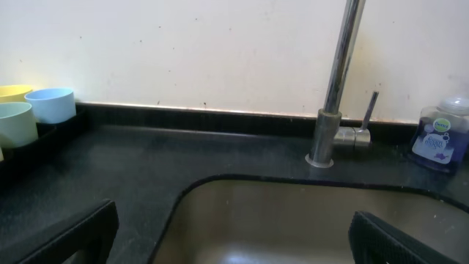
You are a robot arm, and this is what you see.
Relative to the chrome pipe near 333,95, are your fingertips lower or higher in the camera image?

Lower.

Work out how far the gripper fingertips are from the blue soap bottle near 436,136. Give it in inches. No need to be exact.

Roughly 16 inches.

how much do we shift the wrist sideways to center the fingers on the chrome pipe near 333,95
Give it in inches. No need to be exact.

5 inches to the right.

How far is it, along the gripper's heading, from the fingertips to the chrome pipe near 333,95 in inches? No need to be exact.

Roughly 10 inches.

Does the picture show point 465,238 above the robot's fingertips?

No.

